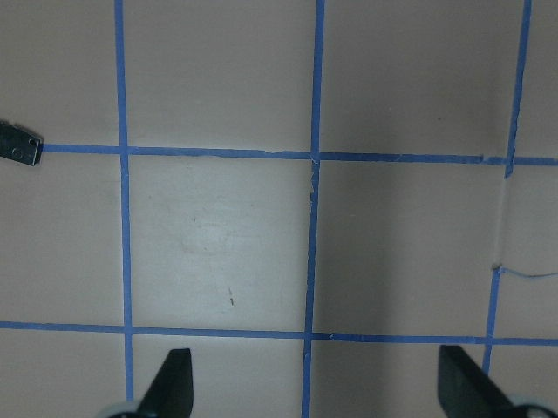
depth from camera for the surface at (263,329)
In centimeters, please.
54.3 cm

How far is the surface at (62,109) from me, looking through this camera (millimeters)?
502 mm

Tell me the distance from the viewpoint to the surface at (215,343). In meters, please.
0.546 m

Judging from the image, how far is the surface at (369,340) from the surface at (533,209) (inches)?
10.7 in

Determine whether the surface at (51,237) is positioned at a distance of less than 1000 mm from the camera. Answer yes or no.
yes

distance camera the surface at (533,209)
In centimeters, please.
51.5 cm

